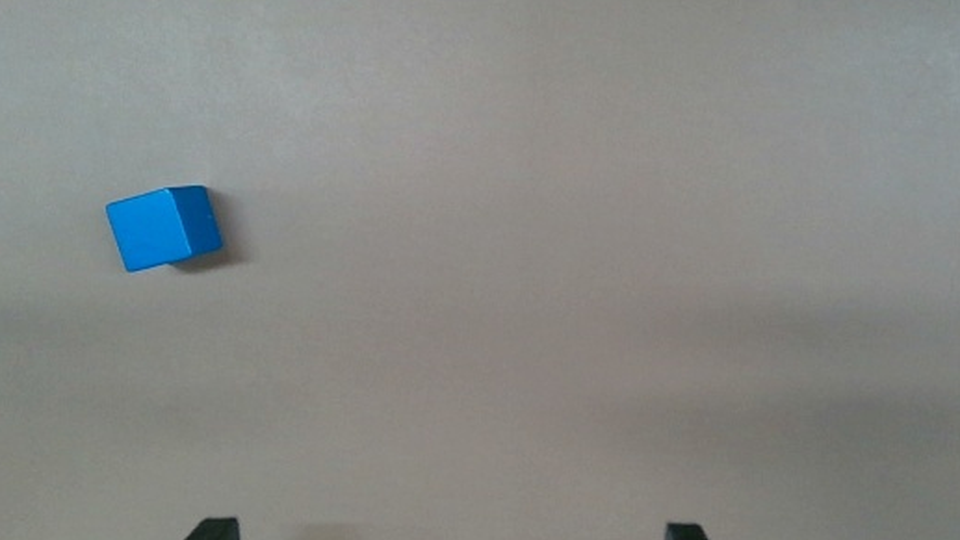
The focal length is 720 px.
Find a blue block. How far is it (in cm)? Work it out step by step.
Location: (166, 225)
Endpoints: (116, 239), (212, 213)
Size in pixels = sqrt((212 - 116)^2 + (239 - 213)^2) = 99 px
Real size: about 6.6 cm
Depth = focal length * real size / size in pixels = 720 * 6.6 / 99 = 48.0 cm
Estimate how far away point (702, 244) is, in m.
0.521
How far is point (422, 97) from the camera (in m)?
0.513
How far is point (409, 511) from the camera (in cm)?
56.7
